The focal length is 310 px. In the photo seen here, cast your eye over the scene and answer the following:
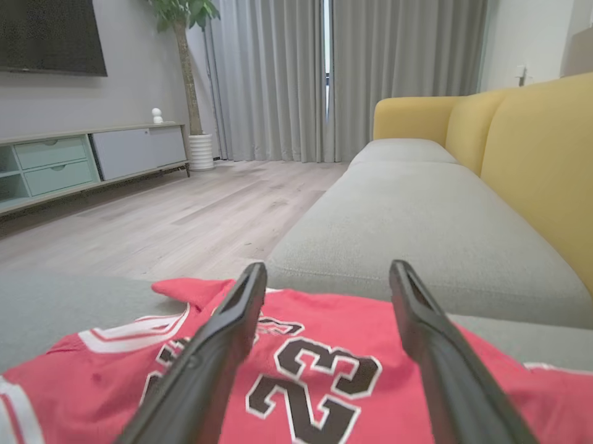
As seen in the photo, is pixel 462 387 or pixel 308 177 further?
pixel 308 177

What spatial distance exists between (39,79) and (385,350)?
2.79 m

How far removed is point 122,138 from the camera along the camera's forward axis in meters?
2.35

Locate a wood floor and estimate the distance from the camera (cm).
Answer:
[174,215], 196.5 cm

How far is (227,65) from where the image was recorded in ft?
12.14

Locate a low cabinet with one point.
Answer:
(52, 160)

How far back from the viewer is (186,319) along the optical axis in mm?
307

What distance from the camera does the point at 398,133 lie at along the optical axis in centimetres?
253.2

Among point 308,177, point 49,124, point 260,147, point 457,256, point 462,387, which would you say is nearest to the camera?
point 462,387

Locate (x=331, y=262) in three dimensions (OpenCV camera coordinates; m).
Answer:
(0.061, 0.070, 0.519)

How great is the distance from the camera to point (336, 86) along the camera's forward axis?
3398 millimetres

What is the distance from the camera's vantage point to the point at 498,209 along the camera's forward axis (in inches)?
27.47

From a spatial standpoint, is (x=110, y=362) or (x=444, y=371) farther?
(x=110, y=362)

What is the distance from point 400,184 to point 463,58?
282.1cm

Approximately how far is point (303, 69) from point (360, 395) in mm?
3690

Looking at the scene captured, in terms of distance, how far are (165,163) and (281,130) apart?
1.48 metres

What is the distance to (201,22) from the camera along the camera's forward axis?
2.97m

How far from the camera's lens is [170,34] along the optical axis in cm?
322.2

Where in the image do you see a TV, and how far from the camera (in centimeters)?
[7, 34], 188.6 centimeters

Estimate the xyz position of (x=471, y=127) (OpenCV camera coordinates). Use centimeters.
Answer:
(87.7, -47.5, 149.2)
